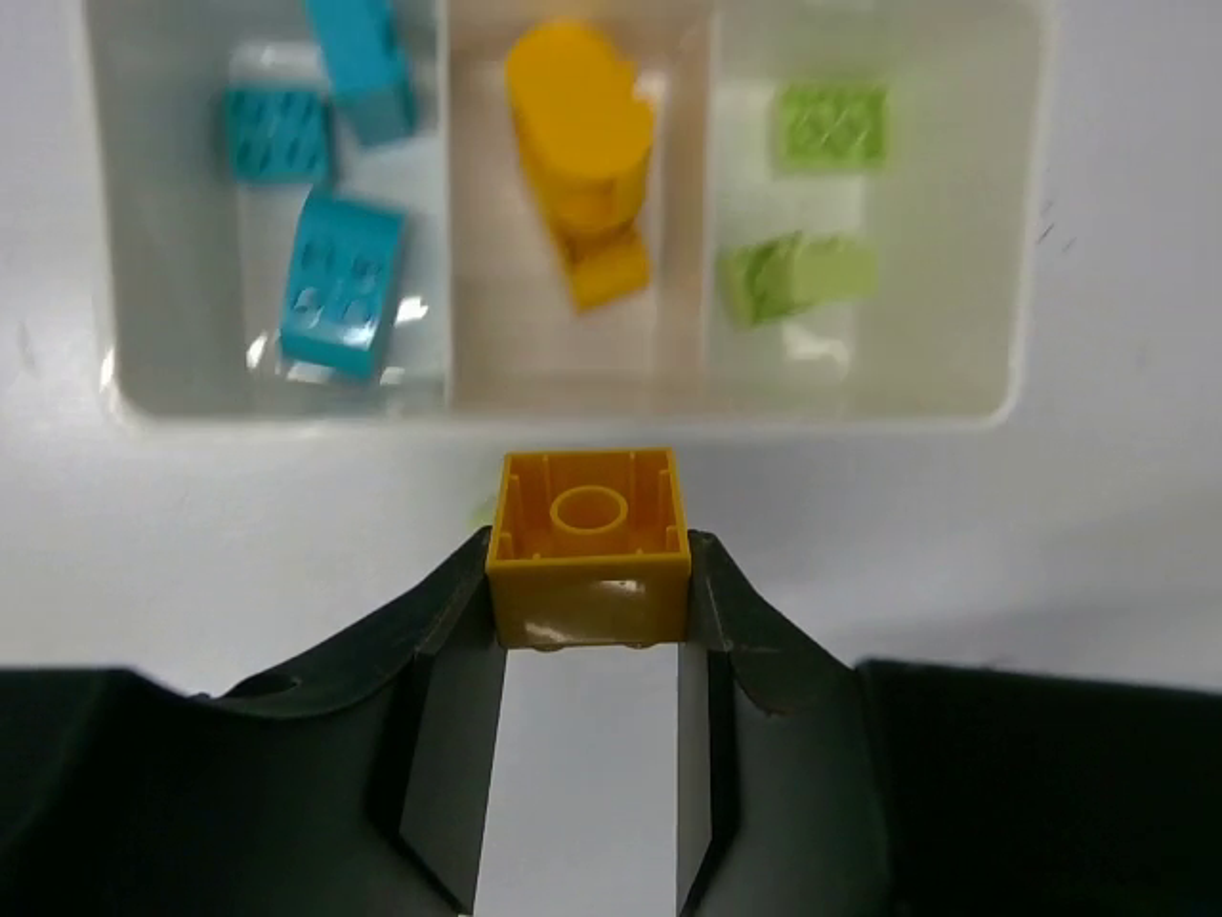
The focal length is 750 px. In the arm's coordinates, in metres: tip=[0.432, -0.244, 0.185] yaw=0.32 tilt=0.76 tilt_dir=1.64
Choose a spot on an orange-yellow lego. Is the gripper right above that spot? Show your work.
Orange-yellow lego: at (587, 554)
Going straight down, the gripper lands at: (504, 445)
Offset right in the picture: about -0.002 m
Offset up in the picture: about 0.004 m
Picture right, in the arm's axes = (cos(yaw), sin(yaw)) = (cos(0.32), sin(0.32)) = (0.949, 0.315)
Picture up, in the arm's axes = (-sin(yaw), cos(yaw)) = (-0.315, 0.949)
Move = offset right * picture right + offset up * picture up = -0.002 * (0.949, 0.315) + 0.004 * (-0.315, 0.949) = (-0.003, 0.003) m
New position = tip + move = (0.432, -0.244) + (-0.003, 0.003) = (0.429, -0.241) m
Distance to move = sqrt((-0.003)^2 + 0.003^2) = 0.004 m
Lined up (within 0.02 m)? 0.004 < 0.02, so yes
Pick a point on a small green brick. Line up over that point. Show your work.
Small green brick: at (829, 123)
Going straight down, the gripper lands at: (504, 445)
Offset right in the picture: about 0.128 m
Offset up in the picture: about 0.128 m
Picture right, in the arm's axes = (cos(yaw), sin(yaw)) = (cos(0.32), sin(0.32)) = (0.949, 0.315)
Picture up, in the arm's axes = (-sin(yaw), cos(yaw)) = (-0.315, 0.949)
Move = offset right * picture right + offset up * picture up = 0.128 * (0.949, 0.315) + 0.128 * (-0.315, 0.949) = (0.081, 0.162) m
New position = tip + move = (0.432, -0.244) + (0.081, 0.162) = (0.513, -0.082) m
Distance to move = sqrt(0.081^2 + 0.162^2) = 0.181 m
Already lined up (within 0.02 m)? 0.181 >= 0.02, so no
